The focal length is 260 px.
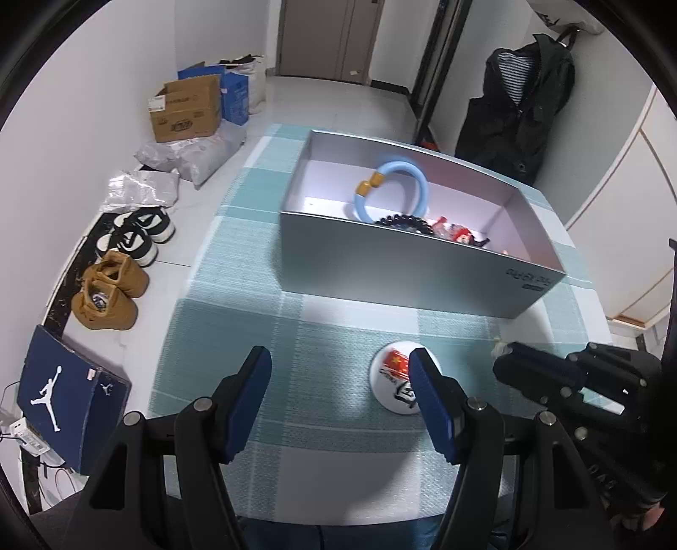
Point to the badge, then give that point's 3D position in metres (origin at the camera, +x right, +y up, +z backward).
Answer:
(394,383), at (0.031, -0.051, -0.133)

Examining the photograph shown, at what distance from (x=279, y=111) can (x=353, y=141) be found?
1.487 metres

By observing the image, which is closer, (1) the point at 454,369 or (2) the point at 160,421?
(2) the point at 160,421

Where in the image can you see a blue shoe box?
(64, 398)

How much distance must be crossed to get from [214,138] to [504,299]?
105.7 cm

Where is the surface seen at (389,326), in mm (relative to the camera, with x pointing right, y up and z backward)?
(32, -23, -159)

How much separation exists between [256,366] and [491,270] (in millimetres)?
130

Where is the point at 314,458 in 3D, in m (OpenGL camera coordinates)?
(-0.012, -0.085, -0.110)

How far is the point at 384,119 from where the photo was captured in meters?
1.378

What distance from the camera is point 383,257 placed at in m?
0.127

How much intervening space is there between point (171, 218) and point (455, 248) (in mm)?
885

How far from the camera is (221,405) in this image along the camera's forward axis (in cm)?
7.4

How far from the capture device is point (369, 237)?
0.118 metres

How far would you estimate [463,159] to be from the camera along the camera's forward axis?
1.759 feet

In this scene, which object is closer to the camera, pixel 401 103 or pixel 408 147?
pixel 408 147

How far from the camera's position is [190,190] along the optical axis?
31.60 inches

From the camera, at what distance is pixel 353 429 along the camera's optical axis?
12.2 centimetres

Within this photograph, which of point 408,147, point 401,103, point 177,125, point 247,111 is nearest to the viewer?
point 408,147

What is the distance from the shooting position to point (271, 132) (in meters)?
0.272
